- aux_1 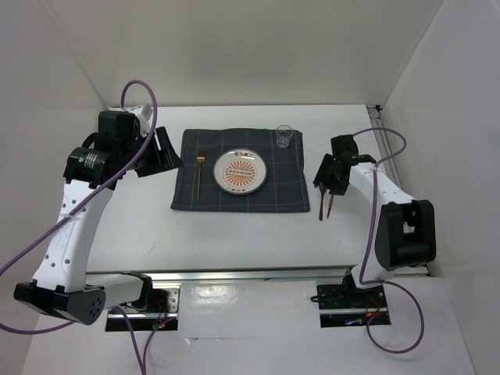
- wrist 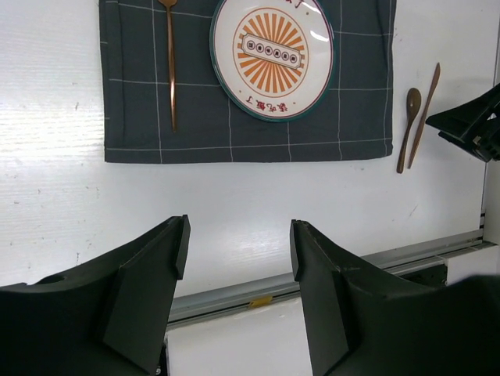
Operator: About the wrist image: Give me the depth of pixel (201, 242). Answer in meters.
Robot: 0.452
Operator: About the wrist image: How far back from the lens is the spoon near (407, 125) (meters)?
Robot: 0.578
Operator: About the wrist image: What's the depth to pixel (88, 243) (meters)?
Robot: 0.391
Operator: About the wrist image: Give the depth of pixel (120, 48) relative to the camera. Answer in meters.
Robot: 0.369
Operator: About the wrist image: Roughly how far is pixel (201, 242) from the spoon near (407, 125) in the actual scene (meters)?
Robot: 0.440
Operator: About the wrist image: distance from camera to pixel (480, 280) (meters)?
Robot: 0.034
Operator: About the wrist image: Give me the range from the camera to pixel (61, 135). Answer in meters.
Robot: 0.362
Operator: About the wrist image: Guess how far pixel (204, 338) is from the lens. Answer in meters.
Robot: 0.469
